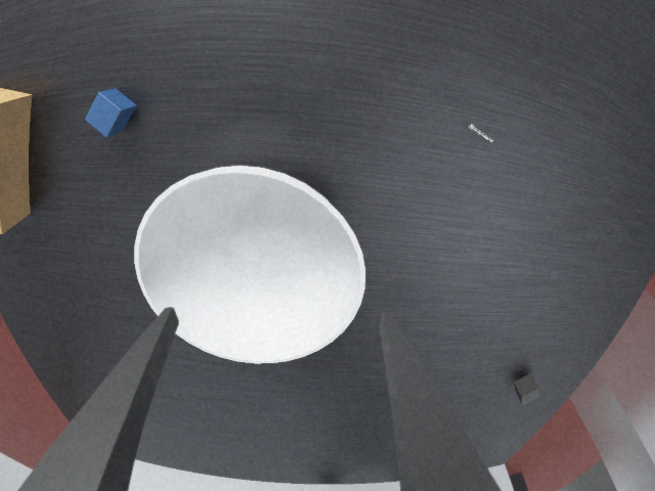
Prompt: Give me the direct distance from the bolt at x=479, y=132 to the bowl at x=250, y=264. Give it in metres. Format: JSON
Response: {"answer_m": 0.196}

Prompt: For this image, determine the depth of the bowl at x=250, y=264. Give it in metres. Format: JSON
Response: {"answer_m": 0.255}

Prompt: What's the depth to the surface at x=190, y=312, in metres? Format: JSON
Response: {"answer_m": 0.242}

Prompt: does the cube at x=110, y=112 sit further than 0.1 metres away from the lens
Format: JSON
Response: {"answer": true}

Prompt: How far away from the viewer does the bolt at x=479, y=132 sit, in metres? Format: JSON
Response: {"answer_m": 0.209}

